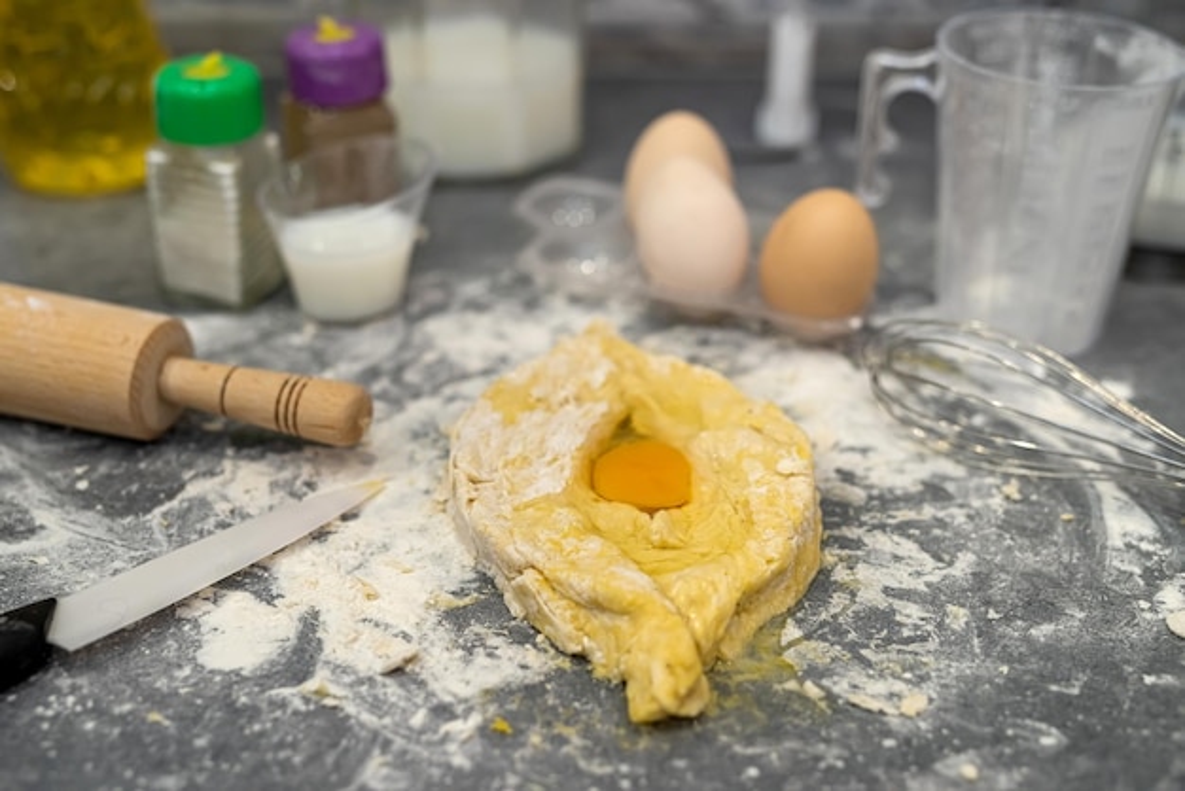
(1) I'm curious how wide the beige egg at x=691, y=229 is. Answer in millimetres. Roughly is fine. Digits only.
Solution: 48
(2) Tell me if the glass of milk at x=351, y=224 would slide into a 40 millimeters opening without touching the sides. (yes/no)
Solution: no
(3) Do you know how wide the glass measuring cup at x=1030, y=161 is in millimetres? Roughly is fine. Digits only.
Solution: 140
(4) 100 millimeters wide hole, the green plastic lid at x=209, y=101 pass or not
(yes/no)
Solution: yes
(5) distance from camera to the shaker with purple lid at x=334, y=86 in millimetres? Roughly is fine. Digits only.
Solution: 906
